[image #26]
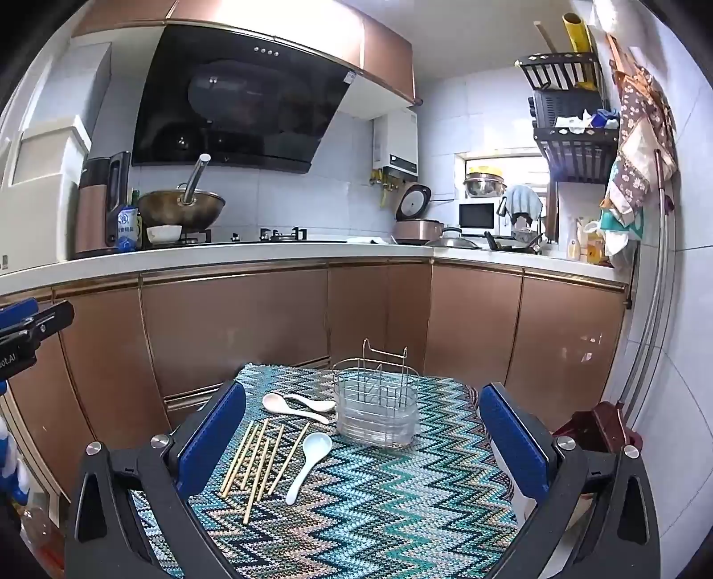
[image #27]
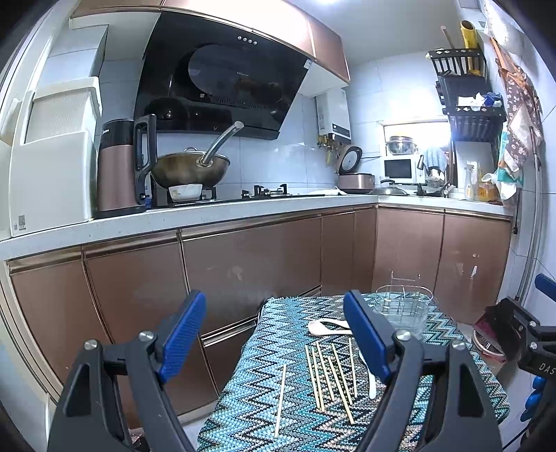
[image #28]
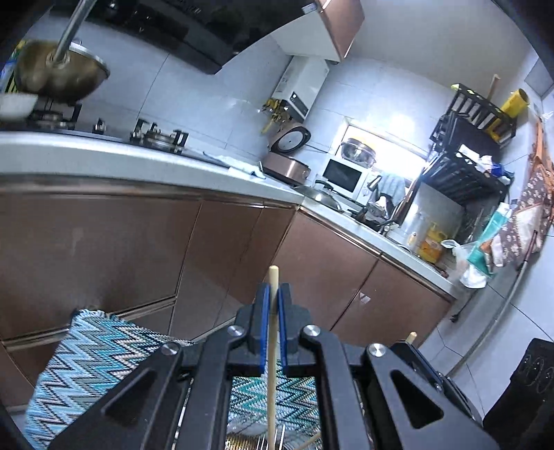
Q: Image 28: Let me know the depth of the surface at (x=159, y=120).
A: Approximately 74.3 centimetres.
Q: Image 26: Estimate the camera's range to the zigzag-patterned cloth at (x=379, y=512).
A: It's 28.9 centimetres away.
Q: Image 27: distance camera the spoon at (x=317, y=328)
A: It's 51.7 centimetres away.
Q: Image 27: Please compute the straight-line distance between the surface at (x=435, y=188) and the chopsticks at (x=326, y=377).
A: About 158.8 centimetres, straight-line.
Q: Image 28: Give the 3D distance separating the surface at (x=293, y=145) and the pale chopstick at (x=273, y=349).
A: Approximately 152.2 centimetres.
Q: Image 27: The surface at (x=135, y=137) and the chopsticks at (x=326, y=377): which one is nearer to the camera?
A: The chopsticks at (x=326, y=377) is the nearer one.
